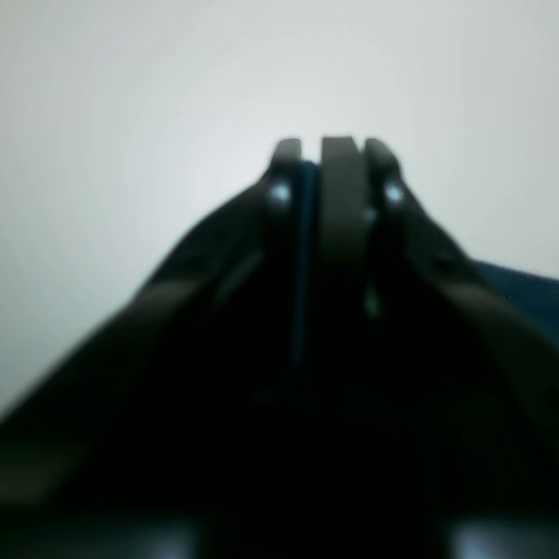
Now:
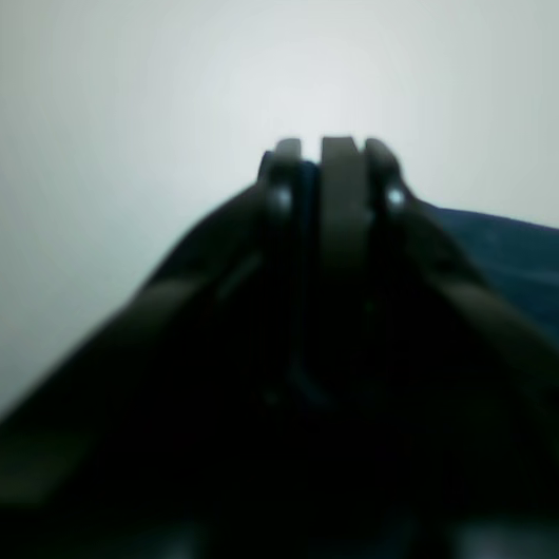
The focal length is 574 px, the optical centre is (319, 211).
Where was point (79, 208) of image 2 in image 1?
[20, 354]
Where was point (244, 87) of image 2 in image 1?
[171, 219]
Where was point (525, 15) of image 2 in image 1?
[429, 121]
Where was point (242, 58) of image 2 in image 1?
[168, 192]
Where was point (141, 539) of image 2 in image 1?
on the gripper
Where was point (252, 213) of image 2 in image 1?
on the gripper
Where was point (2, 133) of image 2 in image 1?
out of view
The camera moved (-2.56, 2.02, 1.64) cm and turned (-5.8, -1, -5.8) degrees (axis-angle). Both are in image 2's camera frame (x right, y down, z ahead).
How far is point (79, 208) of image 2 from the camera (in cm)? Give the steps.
Match in image 1: (20, 354)
Lens distortion: small
Without the rotation = (20, 354) rotated by (5.8, 1, 5.8) degrees = (28, 263)
Disparity in y = 263 - 208 = 55 px
Pixels from centre = 263 - 211 = 52 px
Depth = (focal length * move down - pixels from centre * move ahead) / disparity = (574 * 2.02 - 52 * 1.64) / 55 = (1159.48 - 85.28) / 55 = 1074.2 / 55 = 19.5 cm
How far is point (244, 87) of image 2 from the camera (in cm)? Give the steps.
Match in image 1: (171, 219)
Lens distortion: small
Without the rotation = (171, 219) rotated by (5.8, 1, 5.8) degrees = (184, 146)
Disparity in x = 184 - 244 = -60 px
Pixels from centre = 184 - 319 = -135 px
Depth = (focal length * move right - pixels from centre * move ahead) / disparity = (574 * (-2.56) - (-135) * 1.64) / (-60) = (-1469.44 - (-221.4)) / (-60) = -1248.04 / (-60) = 20.8 cm
